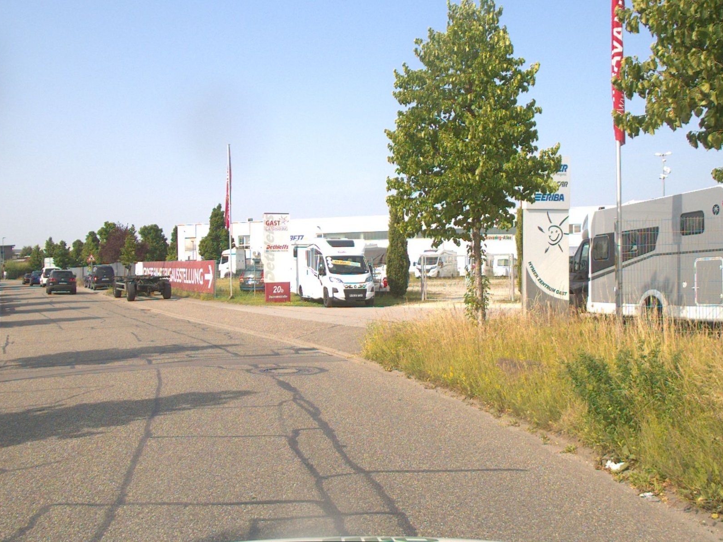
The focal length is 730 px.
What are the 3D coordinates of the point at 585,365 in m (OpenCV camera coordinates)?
(1.89, 0.76, 6.22)

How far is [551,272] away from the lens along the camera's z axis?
58.0 ft

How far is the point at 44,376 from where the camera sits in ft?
38.7

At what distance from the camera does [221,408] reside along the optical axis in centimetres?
839

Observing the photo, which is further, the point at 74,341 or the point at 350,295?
the point at 350,295

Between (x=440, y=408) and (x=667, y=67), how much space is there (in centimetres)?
442

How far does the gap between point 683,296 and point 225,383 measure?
374 inches

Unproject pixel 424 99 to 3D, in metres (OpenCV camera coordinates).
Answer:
(1.01, -2.61, 11.62)

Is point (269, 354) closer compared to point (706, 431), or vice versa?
point (706, 431)

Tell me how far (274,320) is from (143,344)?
7.31 metres

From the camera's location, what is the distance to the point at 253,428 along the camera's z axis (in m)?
7.22

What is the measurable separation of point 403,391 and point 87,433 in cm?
407

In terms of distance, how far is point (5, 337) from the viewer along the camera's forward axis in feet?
67.8

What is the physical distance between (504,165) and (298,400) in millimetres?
4579

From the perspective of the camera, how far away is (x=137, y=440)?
6.87 metres

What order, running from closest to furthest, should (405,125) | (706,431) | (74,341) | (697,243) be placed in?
(706,431), (405,125), (697,243), (74,341)

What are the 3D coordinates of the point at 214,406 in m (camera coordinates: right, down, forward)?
(-1.74, 1.52, 8.59)

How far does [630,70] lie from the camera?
575 centimetres

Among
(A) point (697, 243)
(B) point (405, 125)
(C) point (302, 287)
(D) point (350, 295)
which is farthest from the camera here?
(C) point (302, 287)

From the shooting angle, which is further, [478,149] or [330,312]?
[330,312]

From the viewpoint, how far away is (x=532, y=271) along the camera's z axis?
57.3 ft

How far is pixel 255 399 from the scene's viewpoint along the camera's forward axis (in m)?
9.04

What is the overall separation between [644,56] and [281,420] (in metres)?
4.76
